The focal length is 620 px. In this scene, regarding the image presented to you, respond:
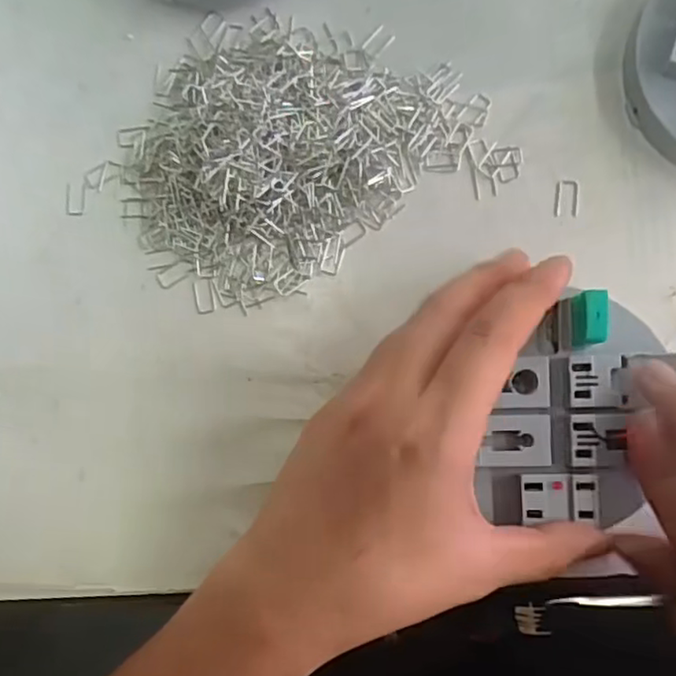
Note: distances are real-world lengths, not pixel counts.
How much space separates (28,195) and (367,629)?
24.9 centimetres

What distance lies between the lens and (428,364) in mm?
218

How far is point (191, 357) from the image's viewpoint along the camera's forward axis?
285 millimetres

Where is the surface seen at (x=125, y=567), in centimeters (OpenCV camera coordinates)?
(-9.7, 10.4, 26.6)

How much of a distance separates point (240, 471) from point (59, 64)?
0.215 m

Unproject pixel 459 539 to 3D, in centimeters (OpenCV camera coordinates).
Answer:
(4.2, 7.0, 21.1)

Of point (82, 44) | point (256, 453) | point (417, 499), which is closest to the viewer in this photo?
point (417, 499)

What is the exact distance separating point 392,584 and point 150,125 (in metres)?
0.231

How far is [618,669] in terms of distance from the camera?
350 mm

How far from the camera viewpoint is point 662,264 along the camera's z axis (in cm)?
28.2

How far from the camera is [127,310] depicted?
288 mm

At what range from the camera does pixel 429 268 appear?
0.288 metres

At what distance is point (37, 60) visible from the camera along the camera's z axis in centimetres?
30.8

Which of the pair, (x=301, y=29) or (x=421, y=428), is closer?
(x=421, y=428)

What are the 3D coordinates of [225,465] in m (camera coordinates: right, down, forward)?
(-0.052, 0.059, 0.277)

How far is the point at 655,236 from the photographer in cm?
28.4

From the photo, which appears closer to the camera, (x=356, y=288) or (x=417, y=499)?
(x=417, y=499)

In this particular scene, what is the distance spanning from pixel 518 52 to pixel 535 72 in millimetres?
12

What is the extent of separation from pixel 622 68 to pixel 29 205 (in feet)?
0.909

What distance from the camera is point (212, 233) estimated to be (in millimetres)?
287

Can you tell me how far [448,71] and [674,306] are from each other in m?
0.144

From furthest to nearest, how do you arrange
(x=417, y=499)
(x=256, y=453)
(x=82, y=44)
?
(x=82, y=44) > (x=256, y=453) > (x=417, y=499)

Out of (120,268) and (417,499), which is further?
(120,268)
